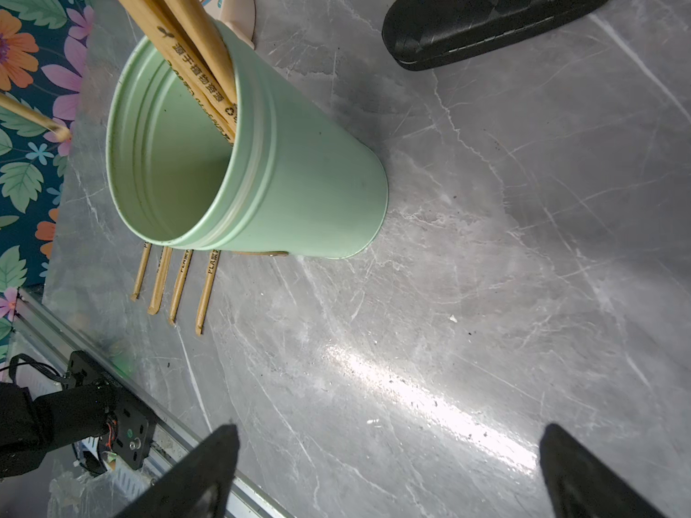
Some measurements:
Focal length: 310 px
Question: In the wrist-mounted camera's picture, how far above or below the tool's aim does the container @ (291, 191) appear?
[1] up: 0.050 metres
[2] down: 0.050 metres
Answer: [1]

Question: Report the distance the black case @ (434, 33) lies ahead of the fingertips along the gripper's heading.
[1] 0.357 metres
[2] 0.071 metres
[3] 0.208 metres
[4] 0.121 metres
Answer: [3]

Question: Measure how far the black case sits above or below the gripper's centerline in the wrist view.
[1] down: 0.130 metres
[2] up: 0.130 metres
Answer: [2]

Question: What left-right shift would put the TCP in line with the black case?
[1] right: 0.038 metres
[2] left: 0.038 metres
Answer: [1]

Question: Is the container @ (291, 191) left or right of the gripper, and by how much?
[1] right: 0.047 metres
[2] left: 0.047 metres
Answer: [2]

Question: How far is it, along the gripper's heading, from the fingertips to the container @ (291, 191)?
[1] 0.054 metres
[2] 0.173 metres
[3] 0.096 metres
[4] 0.311 metres
Answer: [3]

